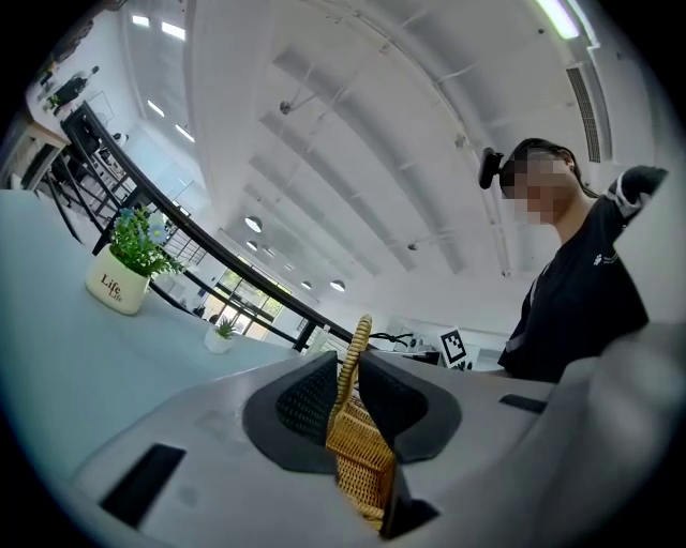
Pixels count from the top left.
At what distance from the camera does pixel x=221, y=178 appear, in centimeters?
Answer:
about 316cm
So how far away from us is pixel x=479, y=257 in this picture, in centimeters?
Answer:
about 276cm
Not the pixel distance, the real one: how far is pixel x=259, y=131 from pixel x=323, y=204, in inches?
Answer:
about 93in
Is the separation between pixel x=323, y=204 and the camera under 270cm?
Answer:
no
